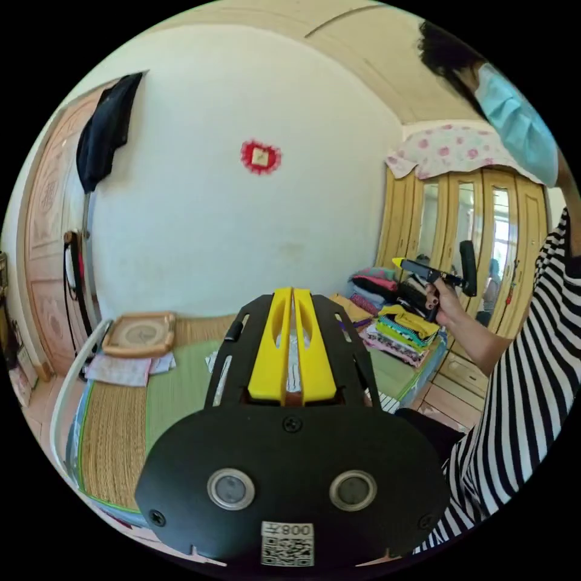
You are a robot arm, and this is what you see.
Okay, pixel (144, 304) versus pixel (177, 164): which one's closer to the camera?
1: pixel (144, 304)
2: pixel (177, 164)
2

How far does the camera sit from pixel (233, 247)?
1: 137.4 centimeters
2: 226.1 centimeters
1

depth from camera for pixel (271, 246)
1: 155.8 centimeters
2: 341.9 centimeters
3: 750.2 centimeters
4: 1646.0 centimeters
1

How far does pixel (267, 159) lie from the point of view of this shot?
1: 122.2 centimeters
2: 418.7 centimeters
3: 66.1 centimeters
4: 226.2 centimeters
1

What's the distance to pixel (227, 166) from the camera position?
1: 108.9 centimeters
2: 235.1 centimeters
1

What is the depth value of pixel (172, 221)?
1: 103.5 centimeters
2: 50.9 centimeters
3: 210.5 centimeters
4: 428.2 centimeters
1

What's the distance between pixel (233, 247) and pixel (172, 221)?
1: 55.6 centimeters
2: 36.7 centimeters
1

